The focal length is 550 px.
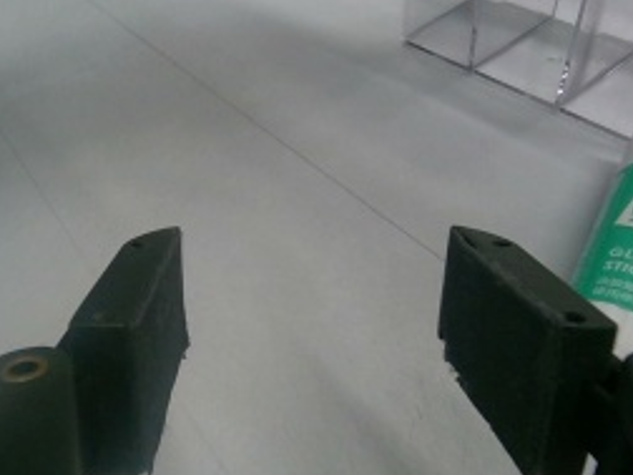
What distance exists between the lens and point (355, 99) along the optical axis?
243mm

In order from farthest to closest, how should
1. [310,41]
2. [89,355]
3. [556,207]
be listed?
[310,41]
[556,207]
[89,355]

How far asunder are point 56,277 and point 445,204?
5.61 inches

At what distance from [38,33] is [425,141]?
0.254 metres

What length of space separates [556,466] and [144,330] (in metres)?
0.059

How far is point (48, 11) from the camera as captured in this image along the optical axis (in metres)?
0.342

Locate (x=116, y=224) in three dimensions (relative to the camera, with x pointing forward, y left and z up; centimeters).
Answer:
(20.6, 7.8, 0.5)

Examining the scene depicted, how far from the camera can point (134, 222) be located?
206 mm

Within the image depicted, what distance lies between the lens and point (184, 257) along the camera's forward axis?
0.630 ft

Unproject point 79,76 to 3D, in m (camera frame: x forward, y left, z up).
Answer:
(0.284, 0.128, 0.087)

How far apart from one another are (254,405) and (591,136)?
15.7 centimetres

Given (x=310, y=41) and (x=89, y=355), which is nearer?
(x=89, y=355)

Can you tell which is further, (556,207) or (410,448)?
(556,207)

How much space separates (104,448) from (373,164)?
16.2cm

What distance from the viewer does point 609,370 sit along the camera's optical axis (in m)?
0.074

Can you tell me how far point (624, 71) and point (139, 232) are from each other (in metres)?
0.203

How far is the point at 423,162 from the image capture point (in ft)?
0.695

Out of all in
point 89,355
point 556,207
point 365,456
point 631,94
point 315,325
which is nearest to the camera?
point 89,355

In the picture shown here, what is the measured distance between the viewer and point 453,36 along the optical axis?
0.243 metres

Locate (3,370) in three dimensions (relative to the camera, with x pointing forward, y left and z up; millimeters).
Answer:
(62, 38, -16)

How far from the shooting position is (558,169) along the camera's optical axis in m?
0.202

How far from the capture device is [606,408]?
0.072m

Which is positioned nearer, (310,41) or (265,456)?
(265,456)
